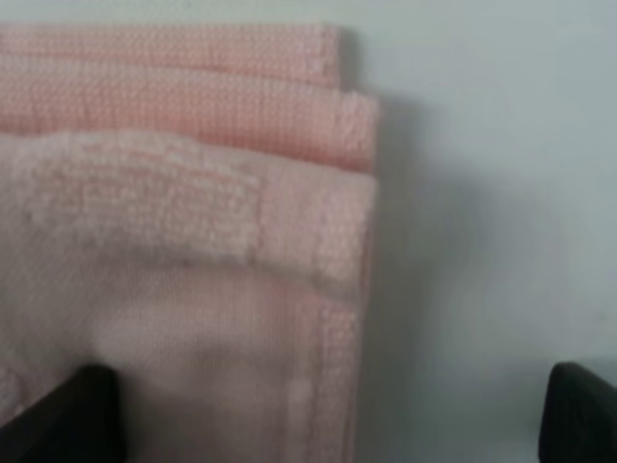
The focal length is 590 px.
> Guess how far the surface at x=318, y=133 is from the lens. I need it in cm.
11.0
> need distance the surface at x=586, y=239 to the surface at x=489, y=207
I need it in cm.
2.3
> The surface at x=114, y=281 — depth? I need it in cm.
10.9
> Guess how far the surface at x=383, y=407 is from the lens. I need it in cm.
13.7
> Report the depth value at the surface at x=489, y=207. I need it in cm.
12.2
